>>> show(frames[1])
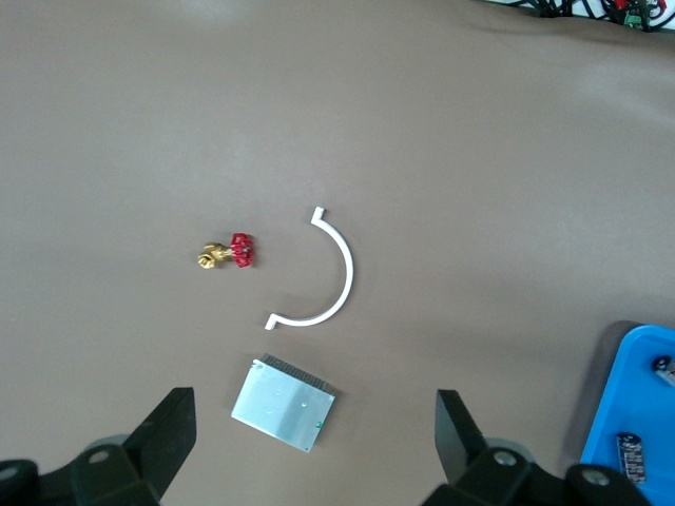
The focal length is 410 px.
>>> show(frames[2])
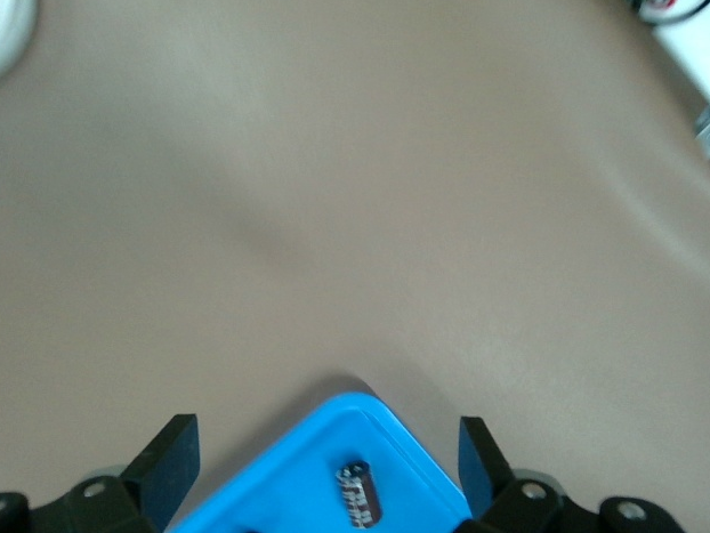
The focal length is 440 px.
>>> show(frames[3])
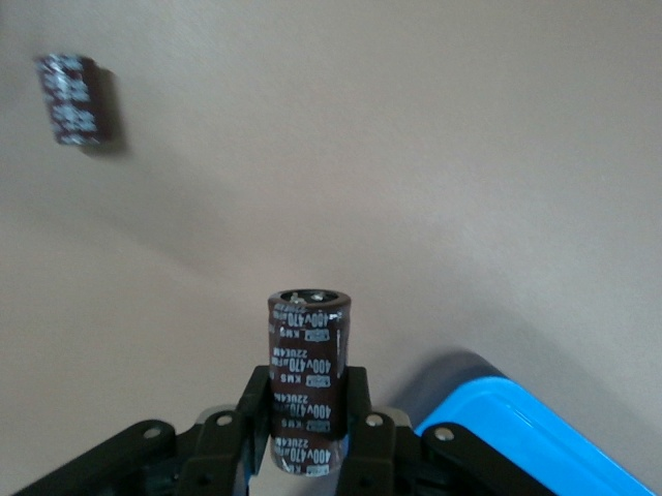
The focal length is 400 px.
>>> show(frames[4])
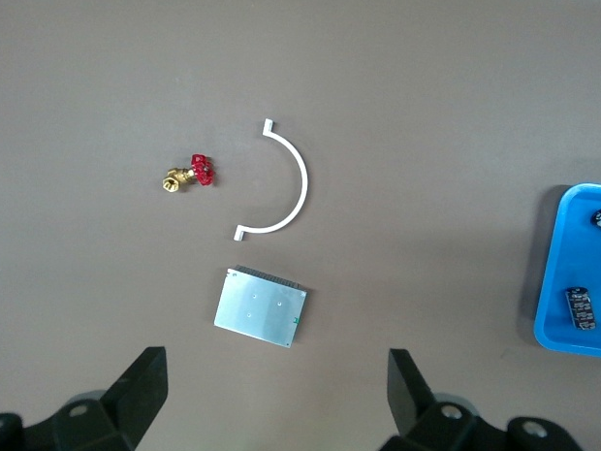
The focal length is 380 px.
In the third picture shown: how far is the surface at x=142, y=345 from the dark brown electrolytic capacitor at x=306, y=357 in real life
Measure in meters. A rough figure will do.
0.21 meters.
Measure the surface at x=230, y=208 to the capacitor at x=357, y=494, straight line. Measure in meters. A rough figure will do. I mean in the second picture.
0.26 meters.
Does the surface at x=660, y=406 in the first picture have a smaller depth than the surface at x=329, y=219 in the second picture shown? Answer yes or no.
No.
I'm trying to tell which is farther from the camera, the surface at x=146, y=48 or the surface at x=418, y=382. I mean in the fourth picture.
The surface at x=146, y=48.
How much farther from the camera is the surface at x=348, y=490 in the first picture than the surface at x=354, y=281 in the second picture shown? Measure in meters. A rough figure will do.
0.26 meters.
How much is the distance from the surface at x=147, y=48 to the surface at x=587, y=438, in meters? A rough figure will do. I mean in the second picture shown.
0.51 meters.
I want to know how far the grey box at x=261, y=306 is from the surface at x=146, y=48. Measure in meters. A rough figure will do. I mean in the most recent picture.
0.45 meters.
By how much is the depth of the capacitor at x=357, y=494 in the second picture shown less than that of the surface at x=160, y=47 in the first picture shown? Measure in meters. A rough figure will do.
0.25 meters.
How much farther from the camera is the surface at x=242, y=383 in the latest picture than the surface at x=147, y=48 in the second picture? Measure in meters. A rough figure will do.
0.29 meters.
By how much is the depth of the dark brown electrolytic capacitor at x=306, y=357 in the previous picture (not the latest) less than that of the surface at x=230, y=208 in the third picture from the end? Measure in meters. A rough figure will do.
0.24 meters.
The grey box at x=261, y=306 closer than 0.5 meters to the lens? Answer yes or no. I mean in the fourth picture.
No.
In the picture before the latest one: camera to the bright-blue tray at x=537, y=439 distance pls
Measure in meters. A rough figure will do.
0.35 meters.
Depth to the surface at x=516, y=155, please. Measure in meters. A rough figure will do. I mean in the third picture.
0.28 meters.
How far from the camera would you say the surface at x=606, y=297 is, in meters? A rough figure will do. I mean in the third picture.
0.32 meters.
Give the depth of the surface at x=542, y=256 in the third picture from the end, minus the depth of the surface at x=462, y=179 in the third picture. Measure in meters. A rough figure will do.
0.11 meters.
